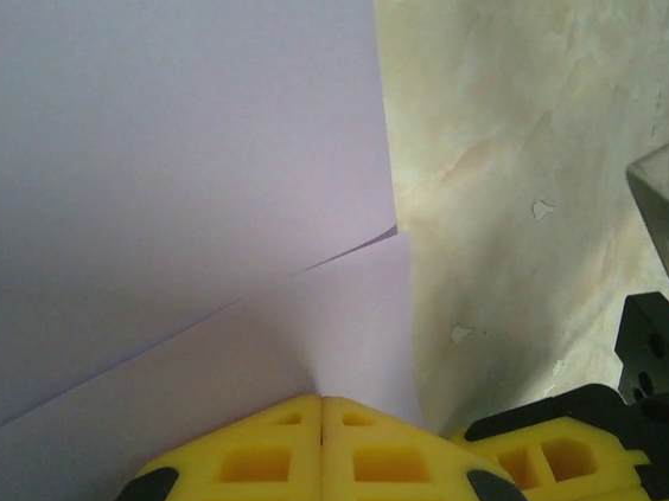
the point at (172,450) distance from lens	74 millimeters
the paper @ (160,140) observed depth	64 millimeters
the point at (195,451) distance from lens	69 millimeters
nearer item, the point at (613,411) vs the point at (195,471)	The point at (195,471)
